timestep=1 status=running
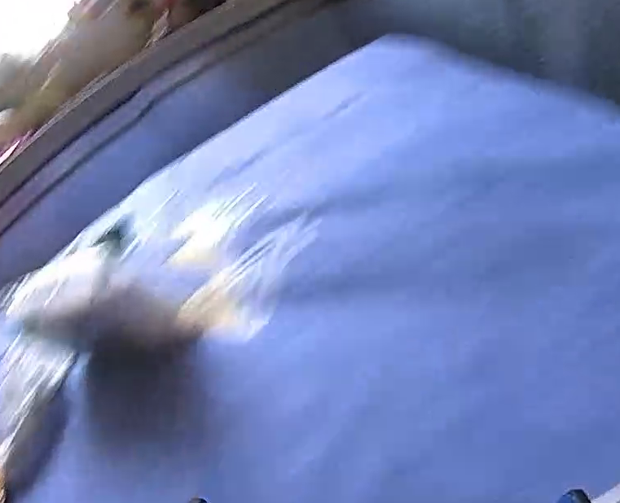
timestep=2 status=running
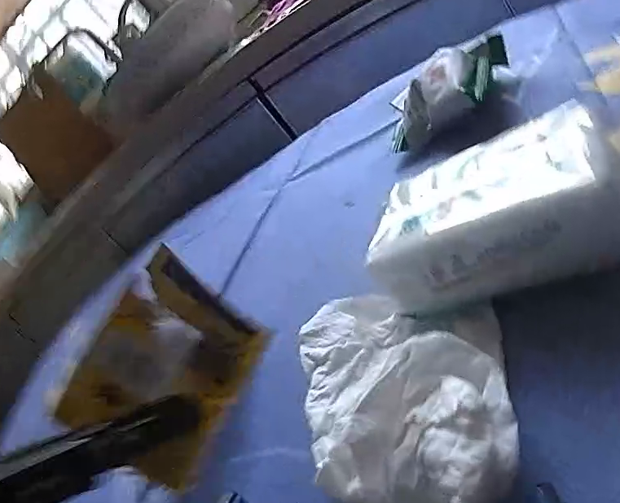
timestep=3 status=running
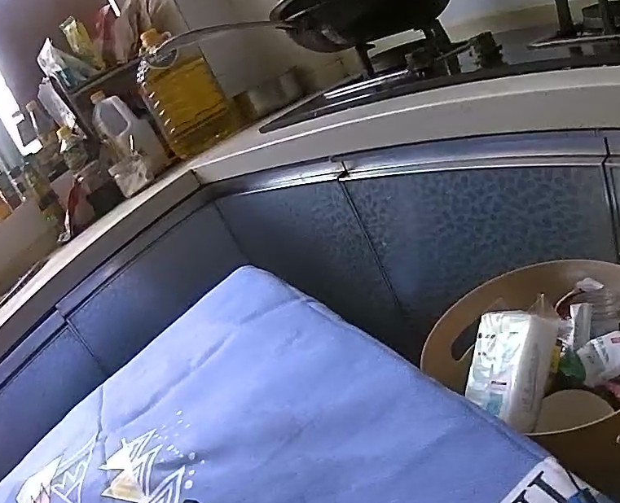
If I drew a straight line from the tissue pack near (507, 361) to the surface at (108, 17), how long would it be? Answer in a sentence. The distance separating the tissue pack near (507, 361) and the surface at (108, 17) is roughly 1349 mm.
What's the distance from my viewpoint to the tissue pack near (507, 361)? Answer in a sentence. In camera coordinates, the tissue pack near (507, 361) has a depth of 339 mm.
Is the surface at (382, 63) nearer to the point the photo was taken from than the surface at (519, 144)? no
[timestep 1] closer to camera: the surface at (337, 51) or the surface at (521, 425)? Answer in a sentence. Out of the surface at (337, 51) and the surface at (521, 425), closest to the camera is the surface at (521, 425).
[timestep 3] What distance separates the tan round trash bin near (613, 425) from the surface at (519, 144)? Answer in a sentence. The direct distance between the tan round trash bin near (613, 425) and the surface at (519, 144) works out to 300 mm.
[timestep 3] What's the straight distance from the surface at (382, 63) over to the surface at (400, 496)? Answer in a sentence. The direct distance between the surface at (382, 63) and the surface at (400, 496) works out to 713 mm.
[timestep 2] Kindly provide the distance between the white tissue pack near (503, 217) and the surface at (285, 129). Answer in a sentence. The distance of the white tissue pack near (503, 217) from the surface at (285, 129) is about 638 mm.
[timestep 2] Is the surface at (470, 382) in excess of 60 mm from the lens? yes
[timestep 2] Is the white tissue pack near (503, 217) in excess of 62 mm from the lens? yes
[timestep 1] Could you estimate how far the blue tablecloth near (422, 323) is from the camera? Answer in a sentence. Seen from the camera, the blue tablecloth near (422, 323) lies at a depth of 181 mm.
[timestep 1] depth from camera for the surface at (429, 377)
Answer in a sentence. The camera sees the surface at (429, 377) at a depth of 163 mm.
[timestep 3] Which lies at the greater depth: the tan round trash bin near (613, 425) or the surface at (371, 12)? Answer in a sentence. Checking the tan round trash bin near (613, 425) against the surface at (371, 12), the farther from the camera turns out to be the surface at (371, 12).
